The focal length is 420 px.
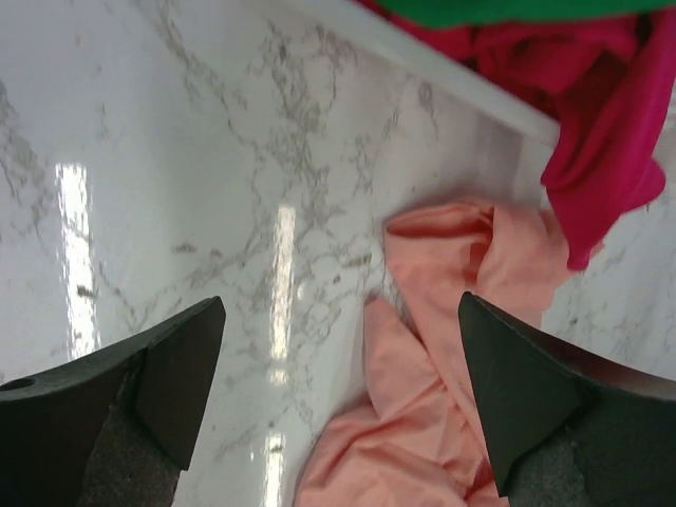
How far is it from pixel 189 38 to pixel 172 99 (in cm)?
3.6

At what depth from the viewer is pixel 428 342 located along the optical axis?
1.121 feet

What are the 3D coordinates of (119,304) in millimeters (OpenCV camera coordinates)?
(-141, 31, 259)

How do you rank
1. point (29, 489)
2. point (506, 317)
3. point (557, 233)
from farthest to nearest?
1. point (557, 233)
2. point (506, 317)
3. point (29, 489)

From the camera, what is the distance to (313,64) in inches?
10.57

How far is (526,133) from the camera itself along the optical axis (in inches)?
8.96

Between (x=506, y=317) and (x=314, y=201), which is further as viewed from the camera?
(x=314, y=201)

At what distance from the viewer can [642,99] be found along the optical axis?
0.189m

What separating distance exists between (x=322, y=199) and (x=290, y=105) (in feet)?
0.218

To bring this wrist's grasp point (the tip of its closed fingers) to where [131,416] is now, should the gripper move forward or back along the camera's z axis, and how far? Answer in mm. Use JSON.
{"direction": "back", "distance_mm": 63}

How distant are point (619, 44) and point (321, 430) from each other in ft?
1.074

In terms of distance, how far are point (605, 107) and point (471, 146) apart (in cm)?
13.6

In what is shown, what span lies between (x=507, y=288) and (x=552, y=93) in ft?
0.660

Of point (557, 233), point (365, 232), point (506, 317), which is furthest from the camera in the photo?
point (557, 233)

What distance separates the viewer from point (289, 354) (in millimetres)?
318

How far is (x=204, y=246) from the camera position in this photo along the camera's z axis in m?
0.271

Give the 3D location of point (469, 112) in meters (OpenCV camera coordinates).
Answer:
(0.100, -0.113, 0.327)

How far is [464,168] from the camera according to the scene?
0.338 m

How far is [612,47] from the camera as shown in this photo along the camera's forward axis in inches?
7.56

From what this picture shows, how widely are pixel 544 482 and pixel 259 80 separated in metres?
0.251

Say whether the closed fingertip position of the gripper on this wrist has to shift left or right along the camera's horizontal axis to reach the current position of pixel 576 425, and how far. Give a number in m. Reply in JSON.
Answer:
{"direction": "right", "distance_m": 0.044}

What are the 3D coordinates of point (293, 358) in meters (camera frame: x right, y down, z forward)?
(-0.039, 0.080, 0.320)

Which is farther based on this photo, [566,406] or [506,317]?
[506,317]

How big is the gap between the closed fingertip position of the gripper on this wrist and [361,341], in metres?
0.200

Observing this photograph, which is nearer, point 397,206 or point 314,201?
point 314,201

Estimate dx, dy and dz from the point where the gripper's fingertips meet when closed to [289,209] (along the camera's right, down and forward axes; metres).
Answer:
(-0.036, -0.050, 0.138)

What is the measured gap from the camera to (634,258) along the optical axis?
1.526 feet
